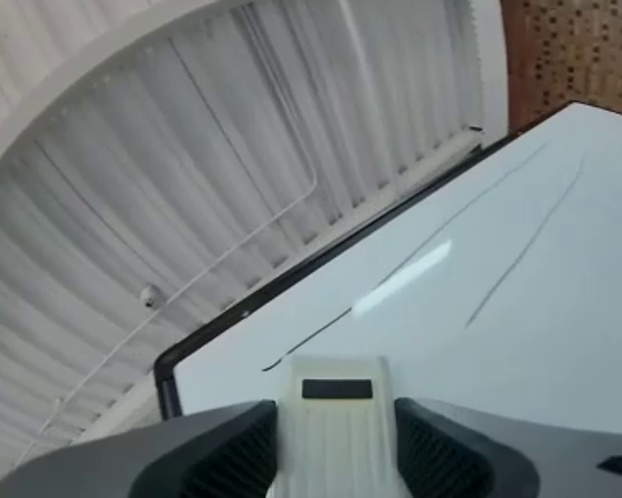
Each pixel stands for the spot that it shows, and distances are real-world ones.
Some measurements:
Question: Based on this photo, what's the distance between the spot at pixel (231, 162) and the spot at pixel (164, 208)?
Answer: Roughly 0.47 m.

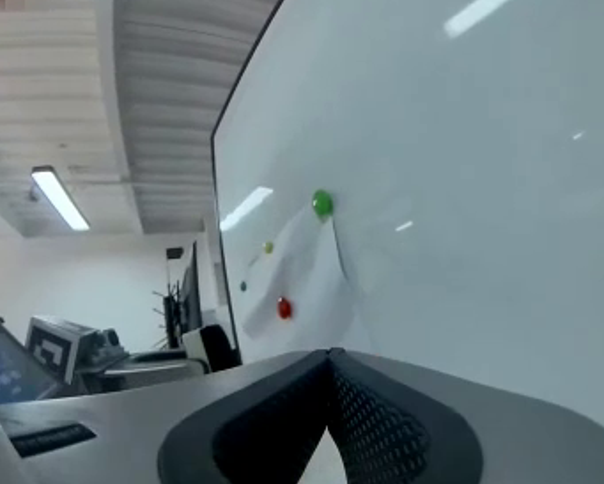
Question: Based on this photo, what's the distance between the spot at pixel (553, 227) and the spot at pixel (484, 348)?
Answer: Roughly 0.10 m.

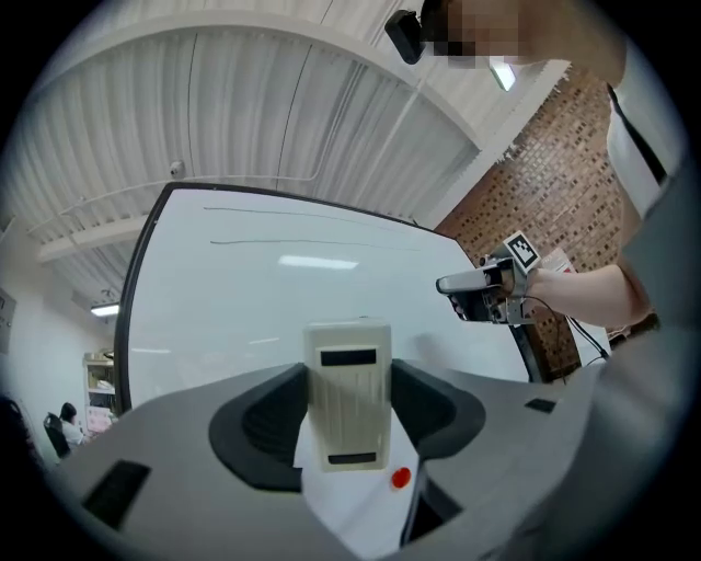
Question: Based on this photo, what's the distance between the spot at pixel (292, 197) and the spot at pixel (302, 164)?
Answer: Roughly 1.44 m.

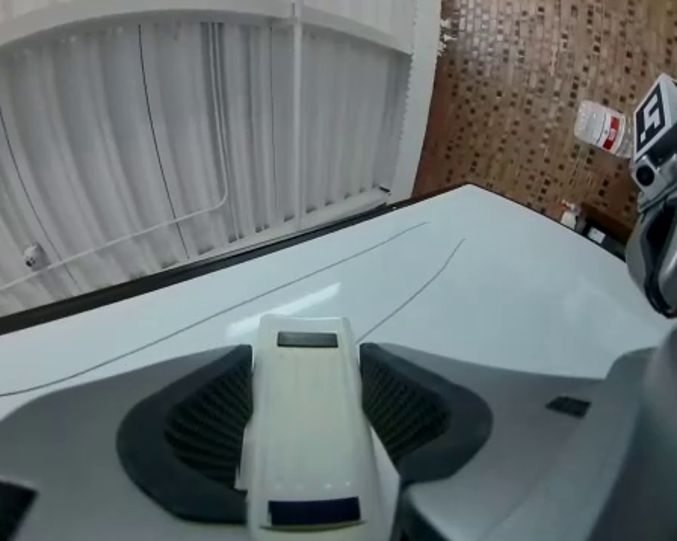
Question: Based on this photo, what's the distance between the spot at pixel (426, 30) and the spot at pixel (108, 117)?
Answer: Roughly 2.71 m.

